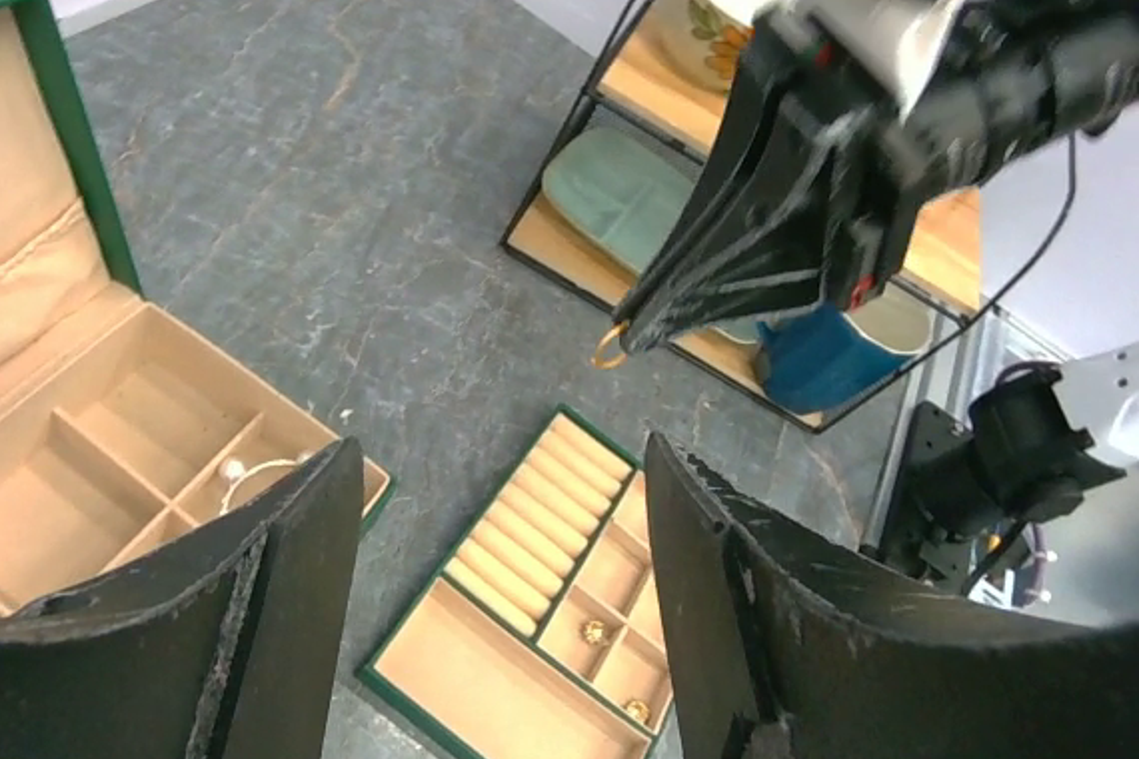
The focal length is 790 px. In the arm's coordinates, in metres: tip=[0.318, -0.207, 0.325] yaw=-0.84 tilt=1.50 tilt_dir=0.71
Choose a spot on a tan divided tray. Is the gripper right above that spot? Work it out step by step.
Tan divided tray: at (96, 472)
Spot straight below the gripper: (321, 736)
Gap right in the picture ≈ -0.136 m
Gap up in the picture ≈ 0.119 m
Picture right, in the arm's axes = (cos(yaw), sin(yaw)) = (cos(-0.84), sin(-0.84)) = (0.667, -0.745)
Picture up, in the arm's axes = (-sin(yaw), cos(yaw)) = (0.745, 0.667)
Move = gap right × picture right + gap up × picture up = -0.136 × (0.667, -0.745) + 0.119 × (0.745, 0.667) = (-0.002, 0.181) m
Target = tip + move = (0.318, -0.207) + (-0.002, 0.181) = (0.316, -0.026) m
Distance to move = √((-0.002)² + 0.181²) = 0.181 m
Lined up (within 0.02 m)? 0.181 ≥ 0.02, so no
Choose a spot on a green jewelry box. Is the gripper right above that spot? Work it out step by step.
Green jewelry box: at (528, 662)
Spot straight below the gripper: (321, 736)
Gap right in the picture ≈ 0.108 m
Gap up in the picture ≈ 0.043 m
Picture right, in the arm's axes = (cos(yaw), sin(yaw)) = (cos(-0.84), sin(-0.84)) = (0.667, -0.745)
Picture up, in the arm's axes = (-sin(yaw), cos(yaw)) = (0.745, 0.667)
Move = gap right × picture right + gap up × picture up = 0.108 × (0.667, -0.745) + 0.043 × (0.745, 0.667) = (0.104, -0.052) m
Target = tip + move = (0.318, -0.207) + (0.104, -0.052) = (0.422, -0.259) m
Distance to move = √(0.104² + (-0.052)²) = 0.116 m
Lined up (within 0.02 m)? 0.116 ≥ 0.02, so no
